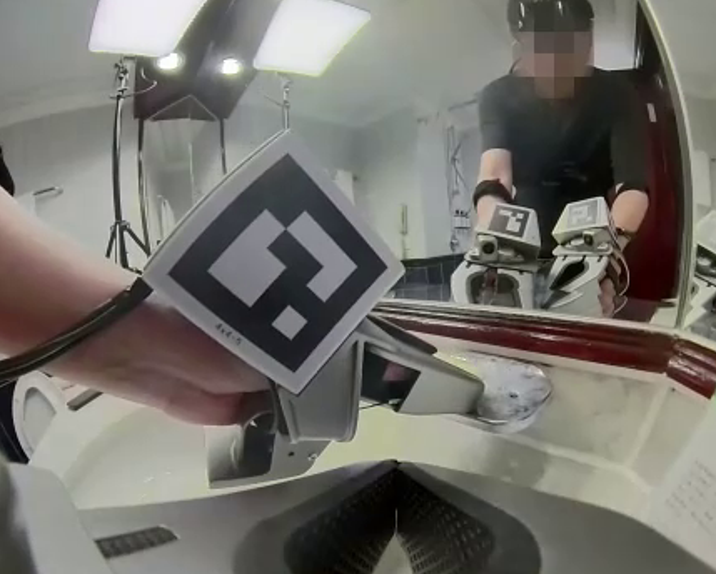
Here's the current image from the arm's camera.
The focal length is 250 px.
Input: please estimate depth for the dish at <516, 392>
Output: 15.6 centimetres
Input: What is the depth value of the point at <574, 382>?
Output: 15.1 centimetres
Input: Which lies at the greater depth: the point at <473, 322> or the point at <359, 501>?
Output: the point at <473, 322>
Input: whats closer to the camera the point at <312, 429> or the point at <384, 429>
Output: the point at <312, 429>
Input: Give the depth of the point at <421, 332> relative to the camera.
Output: 27.0 centimetres
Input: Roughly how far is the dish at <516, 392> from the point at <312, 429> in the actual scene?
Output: 15.3 centimetres
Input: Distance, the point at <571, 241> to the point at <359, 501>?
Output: 44.1 centimetres
